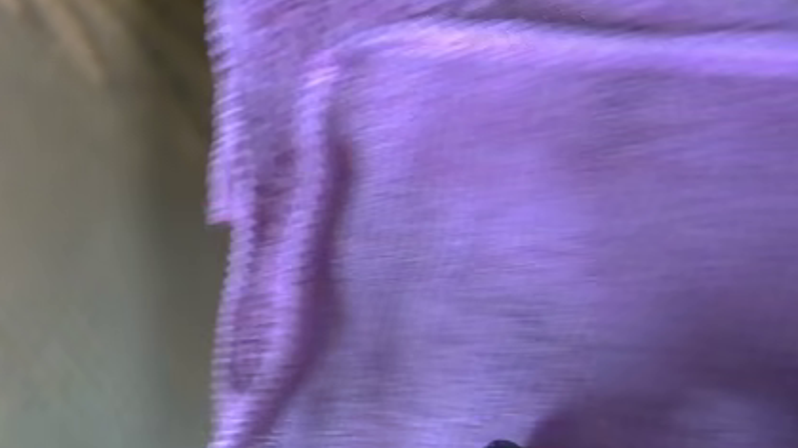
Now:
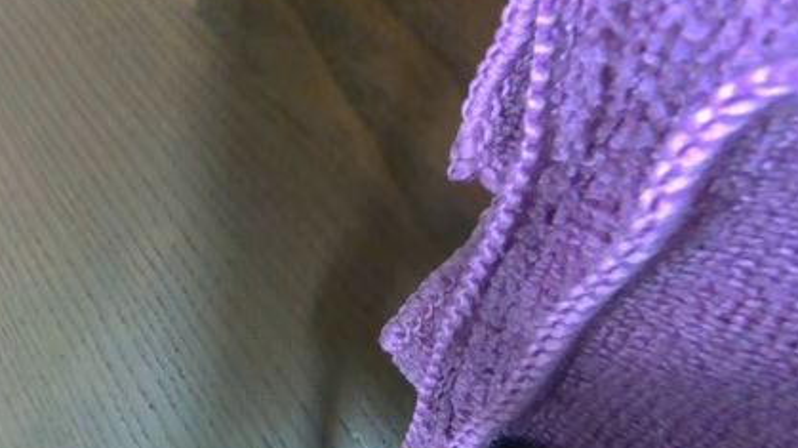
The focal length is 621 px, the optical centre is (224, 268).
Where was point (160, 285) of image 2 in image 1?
[102, 281]
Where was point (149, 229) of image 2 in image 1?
[90, 243]
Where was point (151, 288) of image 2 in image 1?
[96, 284]
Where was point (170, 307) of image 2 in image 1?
[110, 295]
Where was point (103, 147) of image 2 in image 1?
[53, 189]
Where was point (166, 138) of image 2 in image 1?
[95, 177]
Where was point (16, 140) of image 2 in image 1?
out of view
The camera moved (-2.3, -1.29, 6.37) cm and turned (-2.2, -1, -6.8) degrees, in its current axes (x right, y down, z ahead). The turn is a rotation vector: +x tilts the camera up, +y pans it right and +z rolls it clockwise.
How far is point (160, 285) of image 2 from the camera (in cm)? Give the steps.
Match in image 1: (102, 281)
Lens distortion: small
Without the rotation = (102, 281) rotated by (2.2, 1, 6.8) degrees = (114, 243)
Disparity in x = 114 − 160 = -46 px
Pixels from centre = 114 − 224 = -110 px
Depth = (focal length × move right − pixels from centre × move ahead) ÷ disparity = (621 × (-2.3) − (-110) × 6.37) ÷ (-46) = (-1428.3 − (-700.7)) ÷ (-46) = -727.6 ÷ (-46) = 15.8 cm
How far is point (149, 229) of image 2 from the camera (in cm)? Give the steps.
Match in image 1: (90, 243)
Lens distortion: small
Without the rotation = (90, 243) rotated by (2.2, 1, 6.8) degrees = (106, 204)
Disparity in x = 106 − 149 = -43 px
Pixels from centre = 106 − 224 = -118 px
Depth = (focal length × move right − pixels from centre × move ahead) ÷ disparity = (621 × (-2.3) − (-118) × 6.37) ÷ (-43) = (-1428.3 − (-751.66)) ÷ (-43) = -676.64 ÷ (-43) = 15.7 cm
